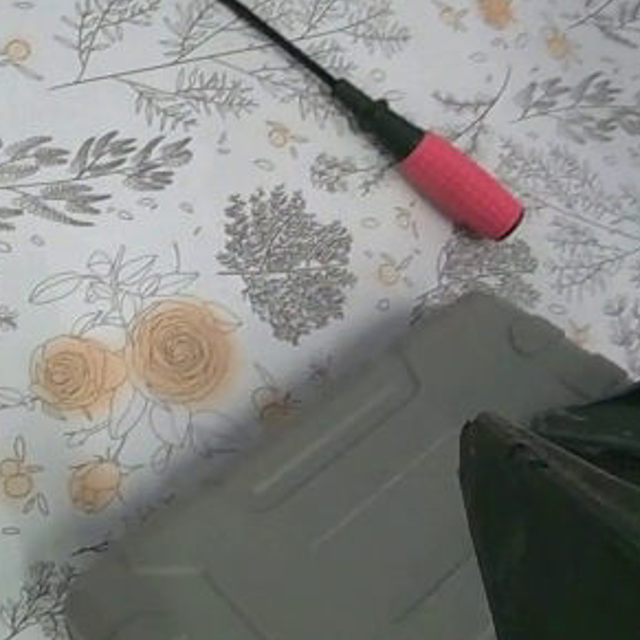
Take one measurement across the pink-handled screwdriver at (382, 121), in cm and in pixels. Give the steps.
Real span ≈ 13.9 cm
Edges: (257, 14), (510, 231)
Apparent span = √((510 − 257)² + (231 − 14)²) = 333 px
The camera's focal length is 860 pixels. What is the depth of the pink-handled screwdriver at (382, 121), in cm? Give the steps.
Distance = focal length × real span / apparent span = 860 × 13.9 / 333 = 35.9 cm
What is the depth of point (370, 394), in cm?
29.5
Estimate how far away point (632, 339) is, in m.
0.40
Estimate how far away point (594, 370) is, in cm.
31.2
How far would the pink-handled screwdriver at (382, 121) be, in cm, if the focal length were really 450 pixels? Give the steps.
Distance = focal length × real span / apparent span = 450 × 13.9 / 333 = 18.8 cm
